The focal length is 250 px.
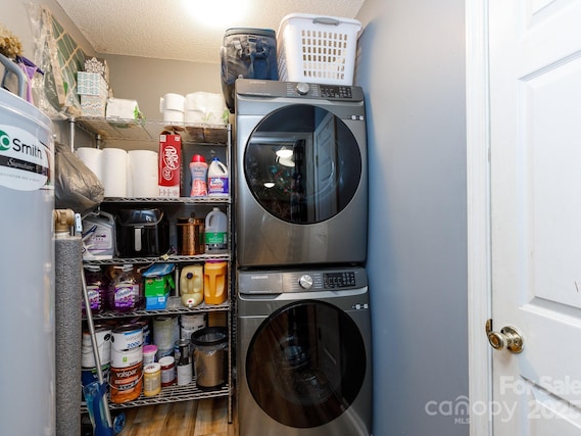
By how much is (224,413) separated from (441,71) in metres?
2.12

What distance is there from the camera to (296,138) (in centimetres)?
126

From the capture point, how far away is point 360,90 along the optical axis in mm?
1323

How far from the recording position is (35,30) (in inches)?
49.4

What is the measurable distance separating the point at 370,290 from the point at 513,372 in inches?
26.0

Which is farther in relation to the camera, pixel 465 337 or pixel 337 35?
pixel 337 35

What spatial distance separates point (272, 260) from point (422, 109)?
0.88 meters

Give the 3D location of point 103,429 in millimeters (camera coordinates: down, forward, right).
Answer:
(1070, 1238, -951)

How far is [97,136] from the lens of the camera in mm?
1813

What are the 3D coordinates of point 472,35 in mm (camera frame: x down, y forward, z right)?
(-540, 777, 533)

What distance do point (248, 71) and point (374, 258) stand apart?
3.94ft

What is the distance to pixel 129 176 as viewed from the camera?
1.56 m

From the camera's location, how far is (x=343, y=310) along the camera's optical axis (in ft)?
4.07

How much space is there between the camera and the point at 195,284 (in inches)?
63.3

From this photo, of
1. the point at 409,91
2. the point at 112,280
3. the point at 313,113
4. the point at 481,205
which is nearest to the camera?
the point at 481,205

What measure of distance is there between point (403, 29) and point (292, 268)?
3.80 ft

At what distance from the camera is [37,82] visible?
1.23 meters

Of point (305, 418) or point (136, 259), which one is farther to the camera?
point (136, 259)

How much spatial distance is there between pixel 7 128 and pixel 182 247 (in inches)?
48.6

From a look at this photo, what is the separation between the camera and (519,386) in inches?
27.9

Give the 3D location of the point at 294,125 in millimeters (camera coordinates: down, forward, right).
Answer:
(-459, 1253, 15)

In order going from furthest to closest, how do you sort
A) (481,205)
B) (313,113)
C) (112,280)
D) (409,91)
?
(112,280) → (313,113) → (409,91) → (481,205)

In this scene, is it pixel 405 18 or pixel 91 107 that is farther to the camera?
pixel 91 107
